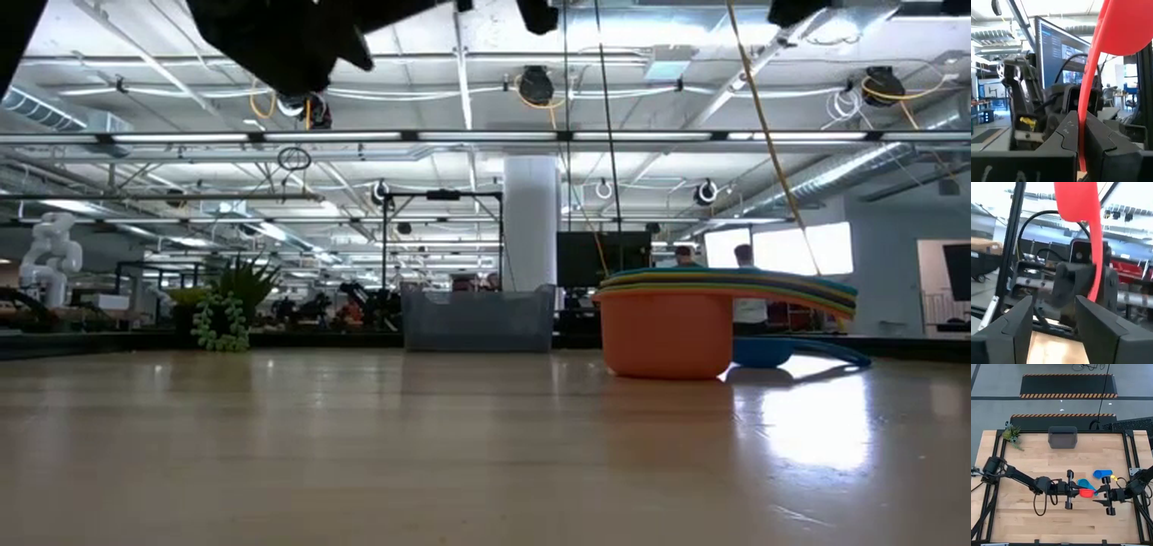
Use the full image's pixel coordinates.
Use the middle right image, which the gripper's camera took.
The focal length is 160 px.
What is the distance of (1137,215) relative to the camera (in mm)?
4512

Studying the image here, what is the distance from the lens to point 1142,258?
4772mm

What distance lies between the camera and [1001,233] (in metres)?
4.217

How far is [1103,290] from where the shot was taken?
0.168 meters

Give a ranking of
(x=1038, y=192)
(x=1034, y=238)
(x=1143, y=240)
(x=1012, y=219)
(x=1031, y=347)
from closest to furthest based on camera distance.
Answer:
1. (x=1031, y=347)
2. (x=1012, y=219)
3. (x=1038, y=192)
4. (x=1034, y=238)
5. (x=1143, y=240)

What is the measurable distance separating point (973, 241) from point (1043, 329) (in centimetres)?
382.4

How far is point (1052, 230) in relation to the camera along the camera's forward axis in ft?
13.889

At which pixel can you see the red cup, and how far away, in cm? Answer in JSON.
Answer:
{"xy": [1078, 202], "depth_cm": 13.6}

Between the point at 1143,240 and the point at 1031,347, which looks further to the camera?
the point at 1143,240

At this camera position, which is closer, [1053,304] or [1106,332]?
[1106,332]

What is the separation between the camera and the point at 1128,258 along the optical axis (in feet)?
15.730

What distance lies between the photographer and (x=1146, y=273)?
4.536 metres

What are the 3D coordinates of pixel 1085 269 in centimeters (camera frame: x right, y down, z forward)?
(2.0, -0.3, 14.6)

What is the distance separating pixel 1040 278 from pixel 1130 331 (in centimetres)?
16.3

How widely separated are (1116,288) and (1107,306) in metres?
0.032

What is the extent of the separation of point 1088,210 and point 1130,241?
16.543 feet

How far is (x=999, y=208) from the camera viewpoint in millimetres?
4076

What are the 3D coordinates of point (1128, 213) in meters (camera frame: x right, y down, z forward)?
(1.647, -1.511, 4.400)
